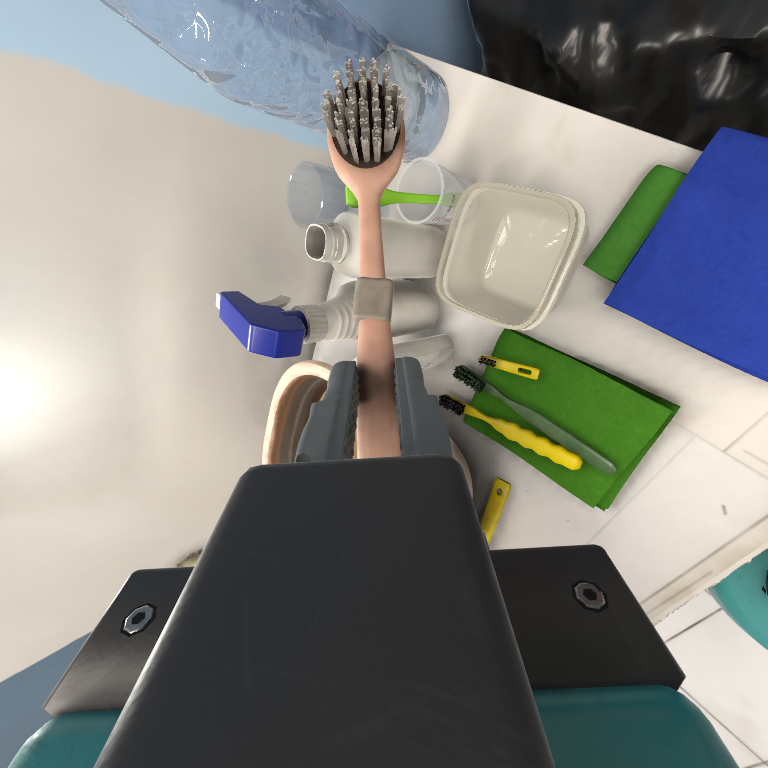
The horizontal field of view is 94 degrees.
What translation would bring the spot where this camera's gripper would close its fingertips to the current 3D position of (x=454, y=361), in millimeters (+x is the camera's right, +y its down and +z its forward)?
(90, -23, 272)

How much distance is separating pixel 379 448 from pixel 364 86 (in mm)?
173

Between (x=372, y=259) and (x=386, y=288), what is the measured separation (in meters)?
0.017

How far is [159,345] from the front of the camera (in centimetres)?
43.4

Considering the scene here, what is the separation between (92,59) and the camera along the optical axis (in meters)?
0.271

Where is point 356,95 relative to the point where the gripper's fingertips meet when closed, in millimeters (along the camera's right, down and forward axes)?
(-11, -146, 18)

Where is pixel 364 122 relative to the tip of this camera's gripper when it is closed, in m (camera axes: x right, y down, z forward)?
(-0.006, -0.120, 0.001)

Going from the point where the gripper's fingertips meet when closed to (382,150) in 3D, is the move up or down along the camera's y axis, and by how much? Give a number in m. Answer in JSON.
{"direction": "up", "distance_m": 0.114}

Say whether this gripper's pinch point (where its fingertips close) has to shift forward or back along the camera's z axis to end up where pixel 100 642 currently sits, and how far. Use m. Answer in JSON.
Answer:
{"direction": "back", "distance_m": 0.117}

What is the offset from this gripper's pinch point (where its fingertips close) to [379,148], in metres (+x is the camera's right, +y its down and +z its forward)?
(0.001, -0.108, 0.002)

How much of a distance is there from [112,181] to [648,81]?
0.514m

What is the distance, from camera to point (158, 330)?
423 millimetres

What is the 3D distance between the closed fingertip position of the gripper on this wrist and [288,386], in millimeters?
347

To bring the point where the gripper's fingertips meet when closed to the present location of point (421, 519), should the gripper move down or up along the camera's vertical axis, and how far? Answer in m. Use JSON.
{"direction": "down", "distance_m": 0.019}

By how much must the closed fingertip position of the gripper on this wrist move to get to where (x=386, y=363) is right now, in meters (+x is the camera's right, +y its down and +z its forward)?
(0.005, -0.005, -0.004)

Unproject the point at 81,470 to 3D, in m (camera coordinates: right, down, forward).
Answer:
(-0.385, 0.110, 0.457)

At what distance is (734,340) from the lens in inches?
10.24

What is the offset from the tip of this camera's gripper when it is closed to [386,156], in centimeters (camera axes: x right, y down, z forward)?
(0.5, -11.0, 1.2)

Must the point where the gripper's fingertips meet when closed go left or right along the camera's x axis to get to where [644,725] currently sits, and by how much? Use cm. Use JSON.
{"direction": "right", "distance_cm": 3.2}

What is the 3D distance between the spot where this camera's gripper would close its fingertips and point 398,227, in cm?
23.4
